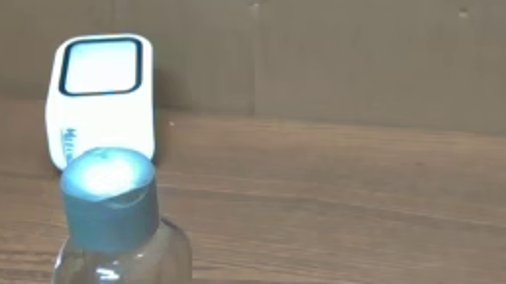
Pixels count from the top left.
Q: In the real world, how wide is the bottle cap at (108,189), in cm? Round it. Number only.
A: 3
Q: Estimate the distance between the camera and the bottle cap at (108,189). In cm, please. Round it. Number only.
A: 20
